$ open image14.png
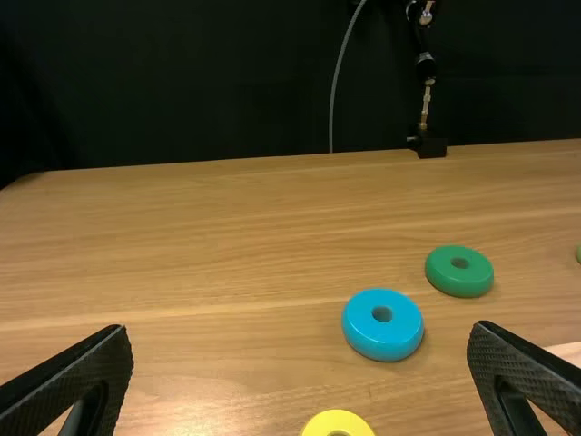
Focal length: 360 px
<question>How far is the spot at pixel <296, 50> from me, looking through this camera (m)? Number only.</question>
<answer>0.617</answer>
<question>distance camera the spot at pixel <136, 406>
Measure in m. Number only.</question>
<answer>0.234</answer>
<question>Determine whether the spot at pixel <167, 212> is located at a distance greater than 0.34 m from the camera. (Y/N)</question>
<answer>Y.</answer>
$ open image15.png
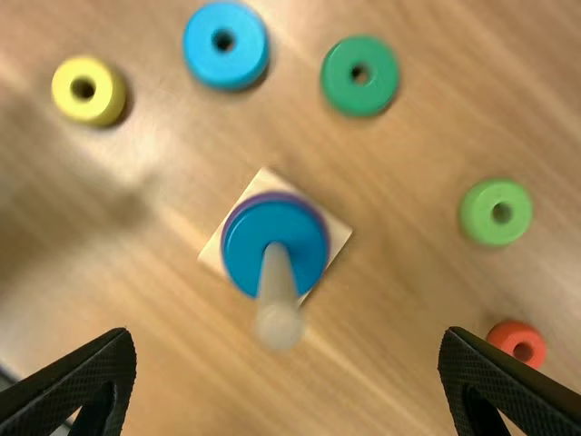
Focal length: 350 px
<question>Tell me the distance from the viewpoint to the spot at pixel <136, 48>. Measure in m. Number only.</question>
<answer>0.266</answer>
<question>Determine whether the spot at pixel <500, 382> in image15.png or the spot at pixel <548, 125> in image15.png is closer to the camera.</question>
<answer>spot at pixel <500, 382> in image15.png</answer>
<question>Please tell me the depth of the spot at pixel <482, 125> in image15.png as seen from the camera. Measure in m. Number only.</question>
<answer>0.282</answer>
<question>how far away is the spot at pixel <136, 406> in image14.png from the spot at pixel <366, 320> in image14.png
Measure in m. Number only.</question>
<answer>0.169</answer>
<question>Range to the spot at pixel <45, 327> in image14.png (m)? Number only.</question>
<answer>0.295</answer>
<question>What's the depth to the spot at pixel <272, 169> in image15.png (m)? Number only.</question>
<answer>0.278</answer>
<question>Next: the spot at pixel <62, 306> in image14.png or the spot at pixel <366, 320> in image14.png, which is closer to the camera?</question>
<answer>spot at pixel <366, 320> in image14.png</answer>
